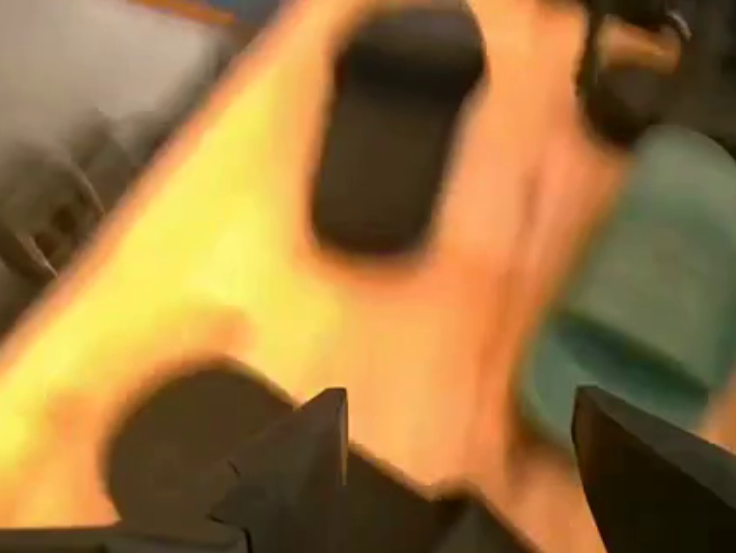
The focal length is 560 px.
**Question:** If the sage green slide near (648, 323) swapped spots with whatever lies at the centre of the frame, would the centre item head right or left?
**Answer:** Right

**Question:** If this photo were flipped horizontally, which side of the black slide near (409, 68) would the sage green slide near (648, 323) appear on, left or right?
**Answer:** Left

